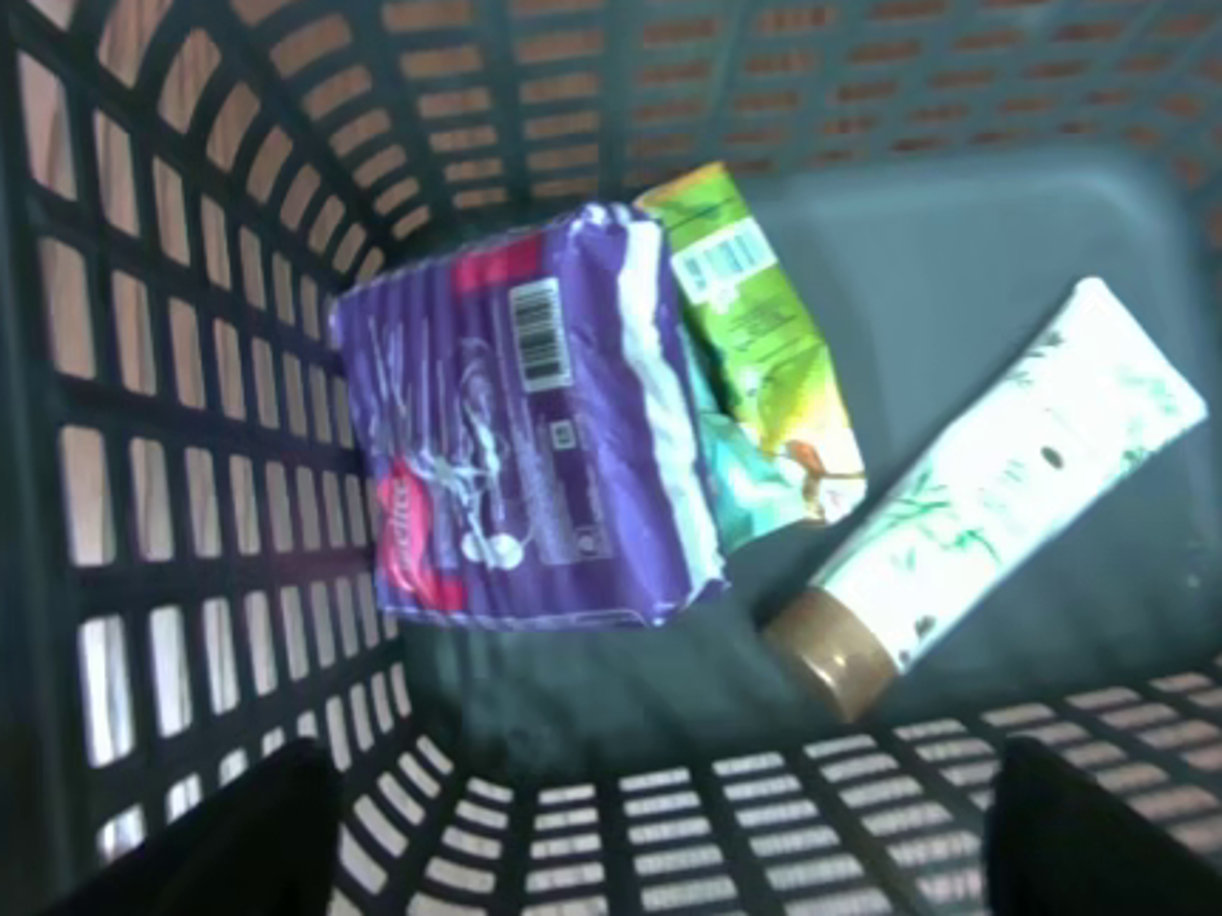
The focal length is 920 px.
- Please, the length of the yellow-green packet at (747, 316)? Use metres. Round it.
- about 0.14 m
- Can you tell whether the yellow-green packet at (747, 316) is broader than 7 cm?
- nope
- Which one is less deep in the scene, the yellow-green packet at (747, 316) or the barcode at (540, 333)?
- the barcode
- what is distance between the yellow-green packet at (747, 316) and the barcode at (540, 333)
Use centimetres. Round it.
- about 9 cm
